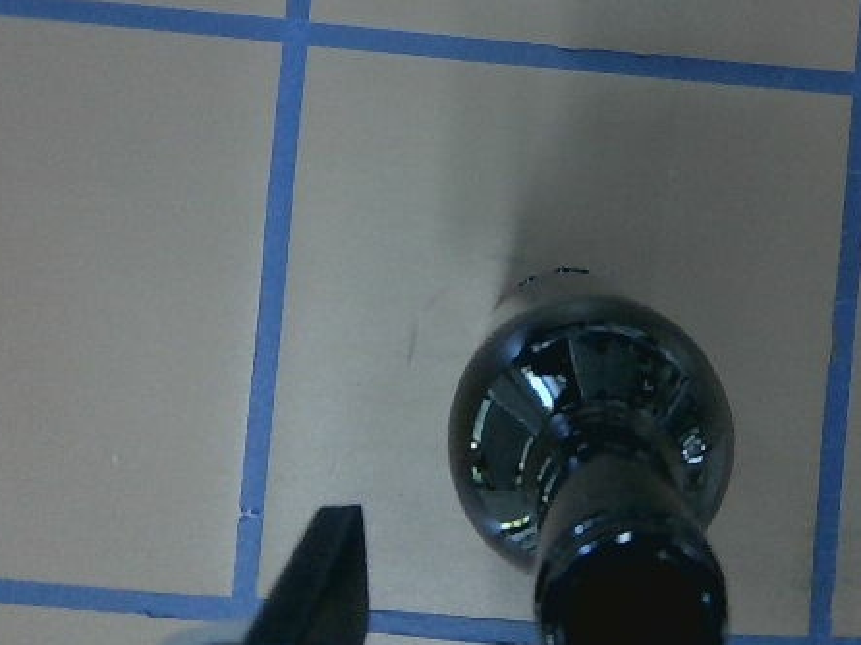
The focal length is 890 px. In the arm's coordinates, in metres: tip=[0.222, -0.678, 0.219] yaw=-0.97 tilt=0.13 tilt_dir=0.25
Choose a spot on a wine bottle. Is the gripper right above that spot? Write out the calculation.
Wine bottle: pixel (587, 404)
Going straight down, the gripper lands at: (632, 524)
Gap right in the image ~ -0.005 m
Gap up in the image ~ 0.013 m
Image right, in the arm's axes = (cos(yaw), sin(yaw)) = (cos(-0.97), sin(-0.97)) = (0.565, -0.825)
Image up, in the arm's axes = (-sin(yaw), cos(yaw)) = (0.825, 0.565)
Move = gap right * image right + gap up * image up = -0.005 * (0.565, -0.825) + 0.013 * (0.825, 0.565) = (0.008, 0.011) m
Target = tip + move = (0.222, -0.678) + (0.008, 0.011) = (0.230, -0.667) m
Distance to move = sqrt(0.008**2 + 0.011**2) = 0.014 m
Lined up (within 0.02 m)? 0.014 < 0.02, so yes
